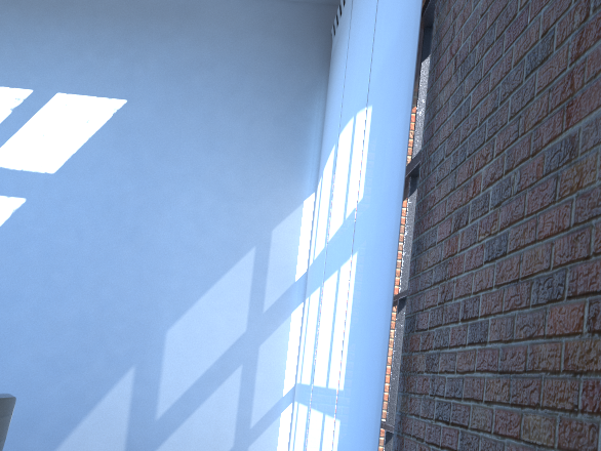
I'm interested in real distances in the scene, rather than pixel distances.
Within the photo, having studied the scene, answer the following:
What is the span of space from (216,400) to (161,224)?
1.39 m

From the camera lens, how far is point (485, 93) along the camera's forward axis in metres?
2.47

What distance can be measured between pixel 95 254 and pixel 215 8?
7.00 feet

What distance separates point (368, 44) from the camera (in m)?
4.64

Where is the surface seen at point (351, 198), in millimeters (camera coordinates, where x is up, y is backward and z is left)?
(132, -4581, -248)

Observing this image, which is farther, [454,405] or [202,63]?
[202,63]

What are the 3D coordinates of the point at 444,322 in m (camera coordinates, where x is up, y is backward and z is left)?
(-0.27, -2.59, -0.40)

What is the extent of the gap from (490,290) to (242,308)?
4767 mm

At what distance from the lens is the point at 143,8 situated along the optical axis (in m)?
7.14

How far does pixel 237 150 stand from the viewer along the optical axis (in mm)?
7019

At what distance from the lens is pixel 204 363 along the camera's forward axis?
22.1 feet

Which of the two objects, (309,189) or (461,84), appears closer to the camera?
(461,84)

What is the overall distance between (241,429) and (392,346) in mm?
1388

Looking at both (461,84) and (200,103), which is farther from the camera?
(200,103)

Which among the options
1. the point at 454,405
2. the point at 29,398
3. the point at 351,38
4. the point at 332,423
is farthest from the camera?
the point at 29,398

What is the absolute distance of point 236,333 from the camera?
267 inches

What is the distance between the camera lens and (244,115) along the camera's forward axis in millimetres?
7065

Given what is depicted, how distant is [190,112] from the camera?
23.1 feet

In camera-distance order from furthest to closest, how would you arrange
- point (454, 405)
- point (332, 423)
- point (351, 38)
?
point (351, 38)
point (332, 423)
point (454, 405)

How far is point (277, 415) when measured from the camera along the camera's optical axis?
22.0ft

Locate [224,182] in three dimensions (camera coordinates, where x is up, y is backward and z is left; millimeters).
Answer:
(325, -6968, 586)

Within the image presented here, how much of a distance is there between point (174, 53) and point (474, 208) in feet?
16.6

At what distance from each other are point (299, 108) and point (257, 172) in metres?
0.60
